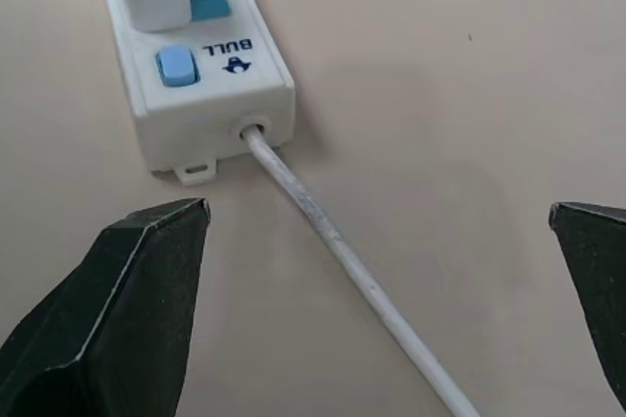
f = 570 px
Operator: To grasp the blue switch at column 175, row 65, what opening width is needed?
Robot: roughly 1.2 centimetres
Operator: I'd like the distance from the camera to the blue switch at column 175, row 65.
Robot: roughly 18.6 centimetres
